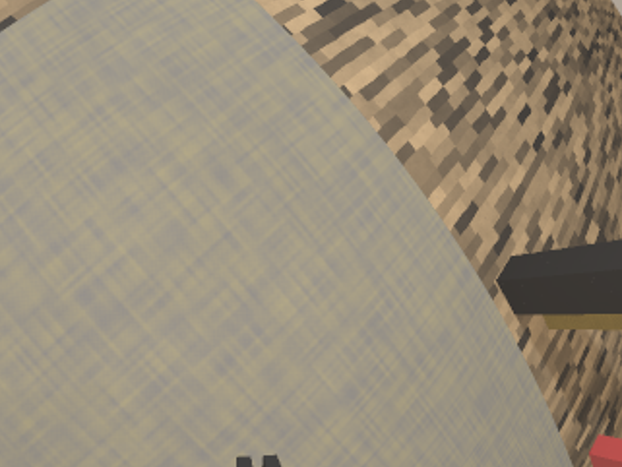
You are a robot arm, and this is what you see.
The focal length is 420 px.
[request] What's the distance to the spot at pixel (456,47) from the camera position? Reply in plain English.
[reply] In camera coordinates, the spot at pixel (456,47) has a depth of 1.47 m.
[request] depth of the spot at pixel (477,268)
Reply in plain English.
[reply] The depth at the spot at pixel (477,268) is 1.31 m.
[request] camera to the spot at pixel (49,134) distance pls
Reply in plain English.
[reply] From where the picture was taken, the spot at pixel (49,134) is about 0.21 m away.
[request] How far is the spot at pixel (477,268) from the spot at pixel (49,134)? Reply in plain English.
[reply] Between the spot at pixel (477,268) and the spot at pixel (49,134), the distance is 1.31 m.
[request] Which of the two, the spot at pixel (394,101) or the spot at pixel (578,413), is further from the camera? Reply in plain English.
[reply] Between the spot at pixel (394,101) and the spot at pixel (578,413), the more distant from the lens is the spot at pixel (578,413).
